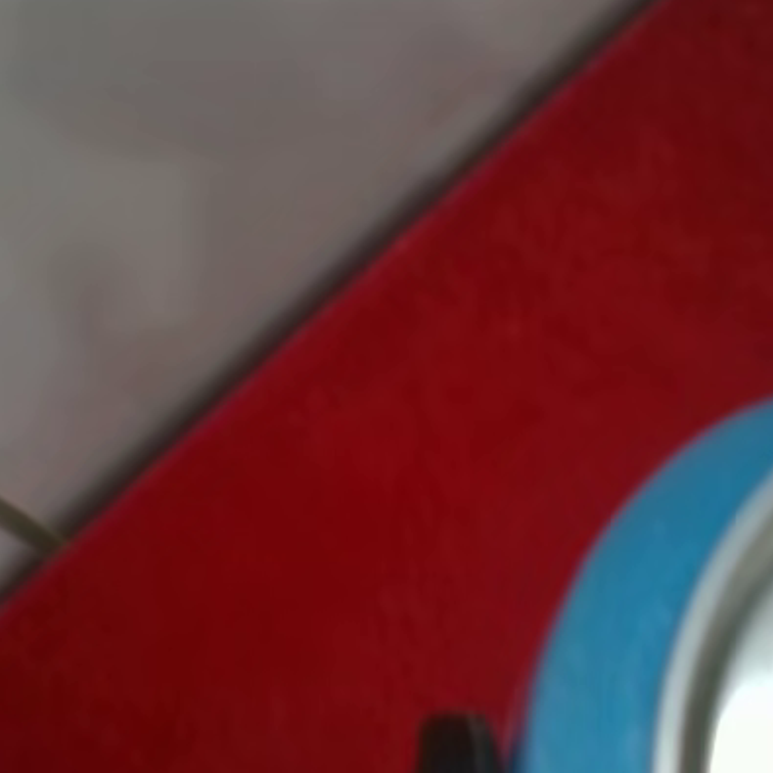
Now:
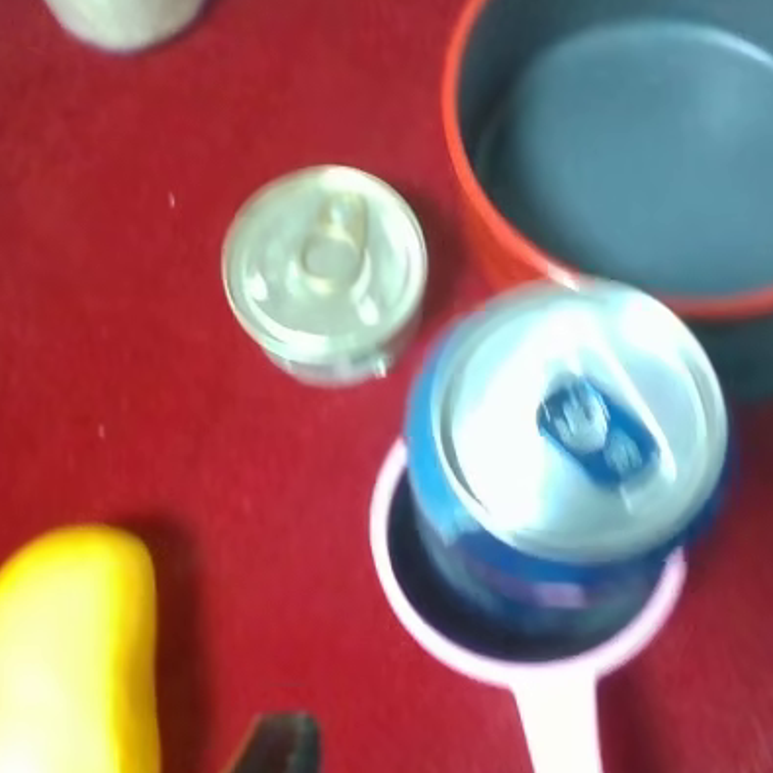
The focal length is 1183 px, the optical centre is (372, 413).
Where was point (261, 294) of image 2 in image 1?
out of view
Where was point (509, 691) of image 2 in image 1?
out of view
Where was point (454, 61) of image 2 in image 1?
out of view
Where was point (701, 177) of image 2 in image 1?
out of view
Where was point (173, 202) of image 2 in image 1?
out of view
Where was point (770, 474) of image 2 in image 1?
out of view
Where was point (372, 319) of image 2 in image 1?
out of view
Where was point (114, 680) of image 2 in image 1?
out of view
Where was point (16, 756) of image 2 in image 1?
out of view
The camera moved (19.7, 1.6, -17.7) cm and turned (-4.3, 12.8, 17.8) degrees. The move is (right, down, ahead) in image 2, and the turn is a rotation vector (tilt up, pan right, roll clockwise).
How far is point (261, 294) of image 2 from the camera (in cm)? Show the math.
Same point in image 1: out of view, so can't triangulate
Estimated depth ≈ 38.1 cm
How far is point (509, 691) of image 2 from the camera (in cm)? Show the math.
Same point in image 1: out of view, so can't triangulate
Estimated depth ≈ 36.8 cm
